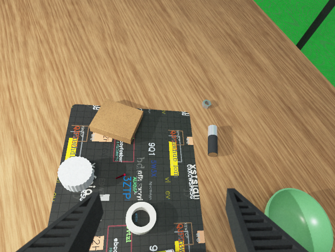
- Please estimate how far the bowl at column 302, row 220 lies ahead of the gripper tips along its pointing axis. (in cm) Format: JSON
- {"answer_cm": 23}
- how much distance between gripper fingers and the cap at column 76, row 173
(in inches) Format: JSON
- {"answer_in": 12}
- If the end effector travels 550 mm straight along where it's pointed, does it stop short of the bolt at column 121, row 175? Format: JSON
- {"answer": false}
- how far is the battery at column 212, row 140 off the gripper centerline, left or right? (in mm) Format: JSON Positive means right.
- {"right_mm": 82}
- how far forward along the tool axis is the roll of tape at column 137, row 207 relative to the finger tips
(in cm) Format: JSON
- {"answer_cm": 20}
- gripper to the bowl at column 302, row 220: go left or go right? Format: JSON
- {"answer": "right"}
